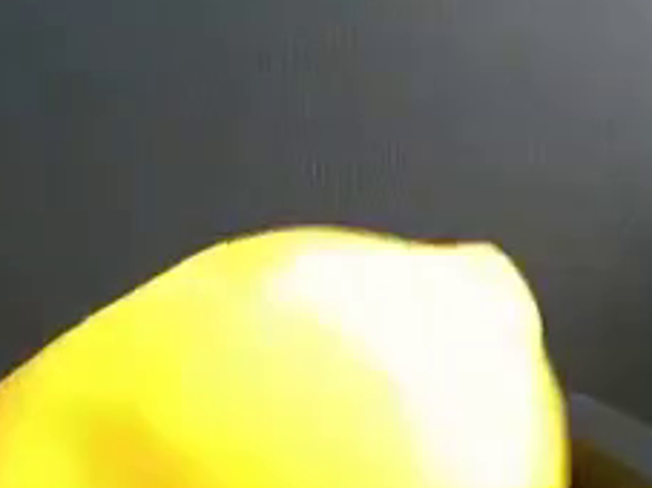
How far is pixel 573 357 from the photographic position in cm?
14.7

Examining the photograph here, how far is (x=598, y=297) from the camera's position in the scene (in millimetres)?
153

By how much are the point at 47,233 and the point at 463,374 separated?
3.09 inches

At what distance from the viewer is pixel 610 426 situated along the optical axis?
0.096 meters

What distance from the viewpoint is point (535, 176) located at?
16.2 cm

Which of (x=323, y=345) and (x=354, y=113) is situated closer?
(x=323, y=345)

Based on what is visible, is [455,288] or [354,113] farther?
[354,113]

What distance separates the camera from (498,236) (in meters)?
0.156

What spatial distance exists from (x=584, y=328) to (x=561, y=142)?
3.4cm

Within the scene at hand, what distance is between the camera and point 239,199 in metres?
0.150

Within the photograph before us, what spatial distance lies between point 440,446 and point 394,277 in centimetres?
1.6

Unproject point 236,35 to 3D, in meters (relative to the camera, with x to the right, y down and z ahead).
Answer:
(-0.016, -0.037, 0.166)

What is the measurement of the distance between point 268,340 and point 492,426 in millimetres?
21

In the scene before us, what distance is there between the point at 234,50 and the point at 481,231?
2.05 inches

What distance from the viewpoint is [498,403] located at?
0.088m

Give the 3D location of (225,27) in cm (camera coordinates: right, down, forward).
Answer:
(-1.8, -3.8, 16.6)

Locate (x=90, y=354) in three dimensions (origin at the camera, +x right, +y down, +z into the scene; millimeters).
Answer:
(-23, 11, 87)

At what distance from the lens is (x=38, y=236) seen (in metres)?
0.141

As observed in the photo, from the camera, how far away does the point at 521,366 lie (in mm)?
93

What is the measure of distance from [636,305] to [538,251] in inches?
0.64
